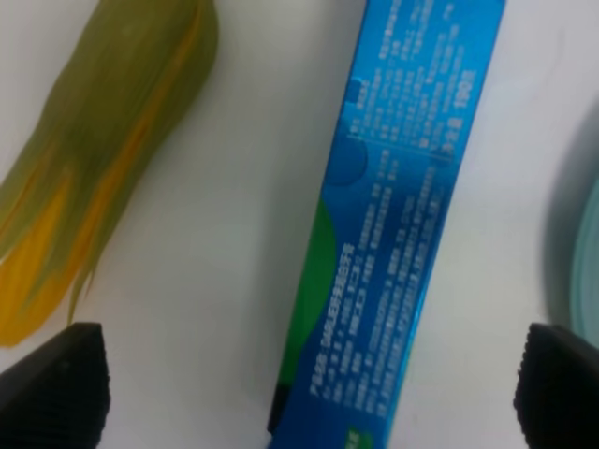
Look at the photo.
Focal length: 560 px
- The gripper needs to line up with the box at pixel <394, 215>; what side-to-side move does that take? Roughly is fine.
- From here, 1 inch to the right.
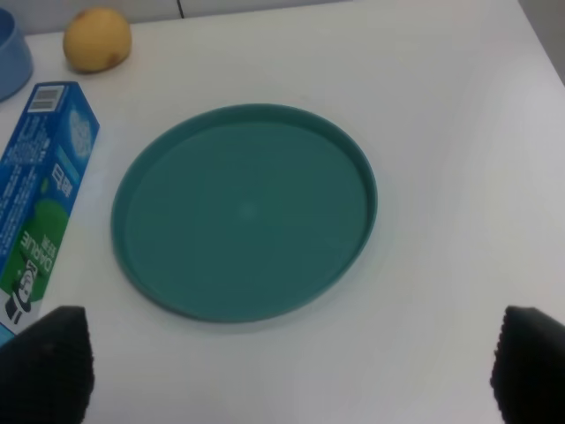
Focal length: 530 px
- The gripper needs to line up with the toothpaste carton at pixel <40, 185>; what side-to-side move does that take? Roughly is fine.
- From here, 8 inches to the left.
